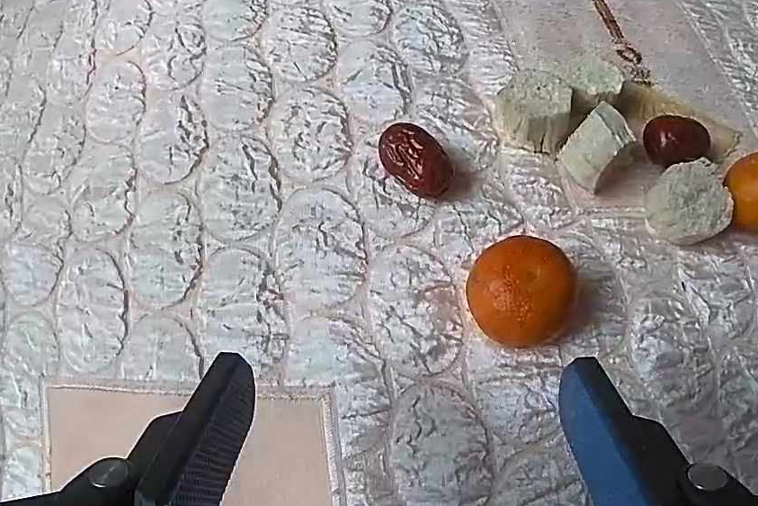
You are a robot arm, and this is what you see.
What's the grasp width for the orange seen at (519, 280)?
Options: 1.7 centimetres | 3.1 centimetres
3.1 centimetres

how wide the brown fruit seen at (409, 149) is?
1.8 centimetres

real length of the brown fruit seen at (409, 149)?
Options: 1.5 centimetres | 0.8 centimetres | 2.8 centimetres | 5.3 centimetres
2.8 centimetres

